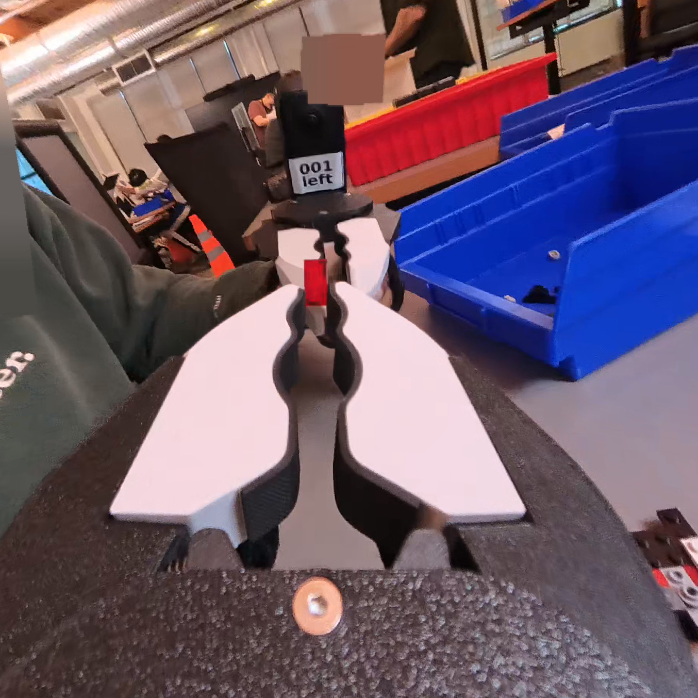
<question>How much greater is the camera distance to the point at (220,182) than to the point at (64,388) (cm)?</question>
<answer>Around 91.7 cm, I think.</answer>
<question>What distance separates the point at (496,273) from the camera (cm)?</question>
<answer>It's 44.6 cm away.</answer>
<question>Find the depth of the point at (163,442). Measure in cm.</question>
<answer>The point at (163,442) sits about 7.4 cm away.</answer>
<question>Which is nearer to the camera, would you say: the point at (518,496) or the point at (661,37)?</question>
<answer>the point at (518,496)</answer>
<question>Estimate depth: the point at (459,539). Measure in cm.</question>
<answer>The depth is 6.5 cm.</answer>
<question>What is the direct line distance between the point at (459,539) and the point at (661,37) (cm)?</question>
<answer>Somewhere around 440.7 cm.</answer>
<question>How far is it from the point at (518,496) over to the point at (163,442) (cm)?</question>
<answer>Best guess: 6.1 cm.</answer>
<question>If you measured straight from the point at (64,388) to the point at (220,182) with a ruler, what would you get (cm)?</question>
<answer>Estimated: 107.9 cm.</answer>
